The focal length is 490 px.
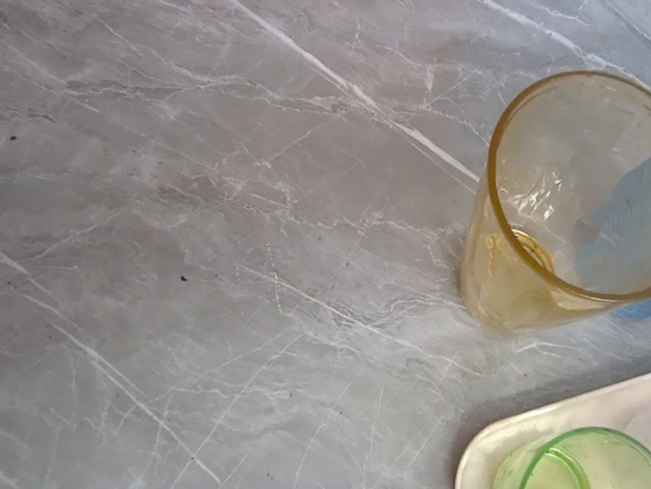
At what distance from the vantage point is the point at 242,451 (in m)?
0.28

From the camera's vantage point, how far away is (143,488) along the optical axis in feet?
0.92

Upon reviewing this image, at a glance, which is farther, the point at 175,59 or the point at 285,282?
the point at 175,59

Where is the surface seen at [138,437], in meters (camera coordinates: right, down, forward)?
(-0.092, 0.095, 0.287)

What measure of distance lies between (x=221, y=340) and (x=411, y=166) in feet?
0.49

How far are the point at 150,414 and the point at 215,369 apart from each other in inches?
1.46

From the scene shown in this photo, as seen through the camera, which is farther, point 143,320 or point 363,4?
point 363,4

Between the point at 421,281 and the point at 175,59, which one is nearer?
the point at 421,281

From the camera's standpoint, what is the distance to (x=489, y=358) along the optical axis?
27.7cm

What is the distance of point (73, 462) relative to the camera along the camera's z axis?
28.7 centimetres

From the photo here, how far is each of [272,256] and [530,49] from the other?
0.23m

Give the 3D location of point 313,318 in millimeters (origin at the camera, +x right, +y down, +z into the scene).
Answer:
(-4, 40, 296)

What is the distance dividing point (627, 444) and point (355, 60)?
275 millimetres

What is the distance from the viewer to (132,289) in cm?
31.2

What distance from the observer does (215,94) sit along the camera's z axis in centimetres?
34.6

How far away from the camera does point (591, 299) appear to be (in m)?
0.15

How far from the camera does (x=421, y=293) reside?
293 millimetres

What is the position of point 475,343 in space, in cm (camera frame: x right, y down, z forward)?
(8.9, 5.5, 28.1)

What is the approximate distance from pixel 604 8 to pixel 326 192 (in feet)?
0.82

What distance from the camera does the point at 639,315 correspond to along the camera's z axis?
0.26m

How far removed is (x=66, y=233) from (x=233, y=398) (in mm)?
129

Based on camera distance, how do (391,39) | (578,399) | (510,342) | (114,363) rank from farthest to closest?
(391,39), (114,363), (510,342), (578,399)

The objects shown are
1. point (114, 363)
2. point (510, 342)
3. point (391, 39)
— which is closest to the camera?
point (510, 342)
